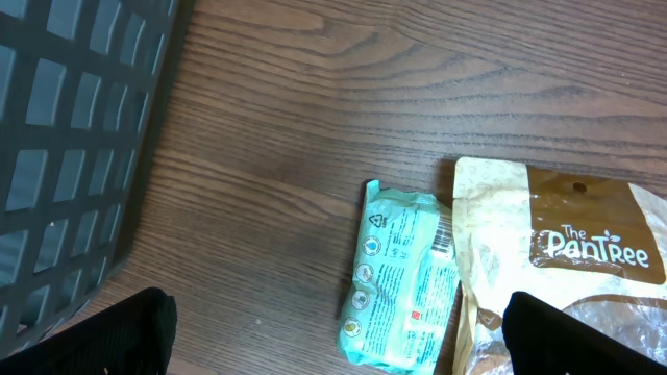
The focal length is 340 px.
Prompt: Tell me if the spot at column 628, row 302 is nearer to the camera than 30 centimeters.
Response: Yes.

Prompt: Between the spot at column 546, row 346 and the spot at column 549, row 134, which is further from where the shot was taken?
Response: The spot at column 549, row 134.

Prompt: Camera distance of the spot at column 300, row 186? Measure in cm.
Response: Approximately 25.2 centimeters.

